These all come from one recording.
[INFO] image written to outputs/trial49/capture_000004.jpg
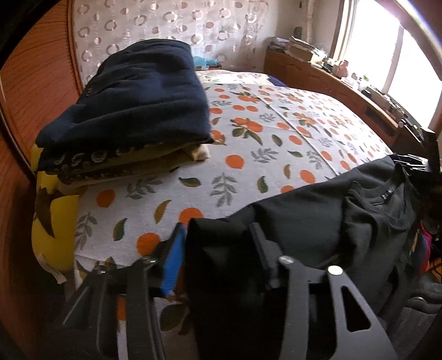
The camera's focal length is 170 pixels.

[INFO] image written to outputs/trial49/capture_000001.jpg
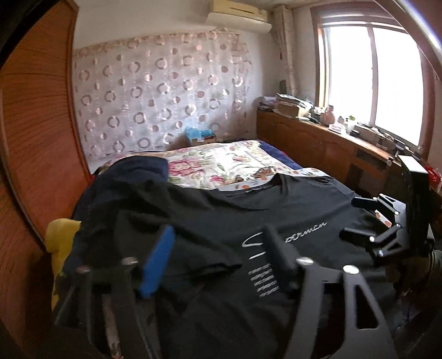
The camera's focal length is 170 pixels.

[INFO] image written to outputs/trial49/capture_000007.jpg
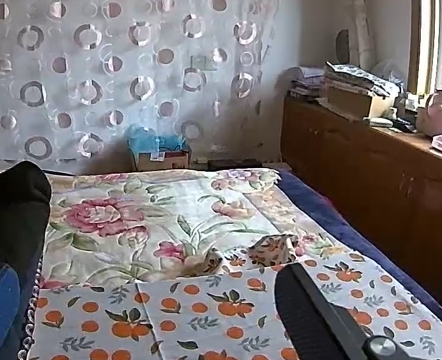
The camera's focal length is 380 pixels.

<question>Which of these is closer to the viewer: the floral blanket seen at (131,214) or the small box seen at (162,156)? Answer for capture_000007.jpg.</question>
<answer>the floral blanket</answer>
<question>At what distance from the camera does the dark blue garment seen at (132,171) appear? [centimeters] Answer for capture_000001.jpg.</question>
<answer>approximately 31.7 centimetres</answer>
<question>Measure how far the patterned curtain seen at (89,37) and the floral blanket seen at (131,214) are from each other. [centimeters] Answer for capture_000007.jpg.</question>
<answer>approximately 113.5 centimetres</answer>
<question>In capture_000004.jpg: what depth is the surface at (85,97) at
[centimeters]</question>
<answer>approximately 16.2 centimetres</answer>
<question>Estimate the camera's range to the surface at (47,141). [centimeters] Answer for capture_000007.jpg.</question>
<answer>approximately 189.2 centimetres</answer>
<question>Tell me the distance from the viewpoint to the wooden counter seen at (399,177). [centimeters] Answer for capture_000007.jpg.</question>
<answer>approximately 163.1 centimetres</answer>
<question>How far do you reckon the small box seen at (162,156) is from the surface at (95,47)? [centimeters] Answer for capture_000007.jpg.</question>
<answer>approximately 68.5 centimetres</answer>
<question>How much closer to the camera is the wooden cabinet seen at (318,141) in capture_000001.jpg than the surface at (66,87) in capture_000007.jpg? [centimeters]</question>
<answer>41.7 centimetres</answer>
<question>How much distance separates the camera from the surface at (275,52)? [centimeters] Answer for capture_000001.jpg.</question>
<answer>approximately 178.2 centimetres</answer>
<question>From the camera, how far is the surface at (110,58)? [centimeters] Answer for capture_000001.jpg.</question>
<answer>approximately 118.7 centimetres</answer>
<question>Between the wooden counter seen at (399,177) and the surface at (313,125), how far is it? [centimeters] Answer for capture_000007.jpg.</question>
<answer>approximately 68.4 centimetres</answer>
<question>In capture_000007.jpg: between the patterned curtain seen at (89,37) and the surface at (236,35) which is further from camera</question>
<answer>the surface at (236,35)</answer>
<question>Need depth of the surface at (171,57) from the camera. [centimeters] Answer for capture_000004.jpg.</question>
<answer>approximately 16.6 centimetres</answer>
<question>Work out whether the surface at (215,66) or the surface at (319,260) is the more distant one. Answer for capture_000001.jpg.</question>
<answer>the surface at (215,66)</answer>
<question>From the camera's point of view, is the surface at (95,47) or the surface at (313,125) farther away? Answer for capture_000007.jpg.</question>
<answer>the surface at (313,125)</answer>
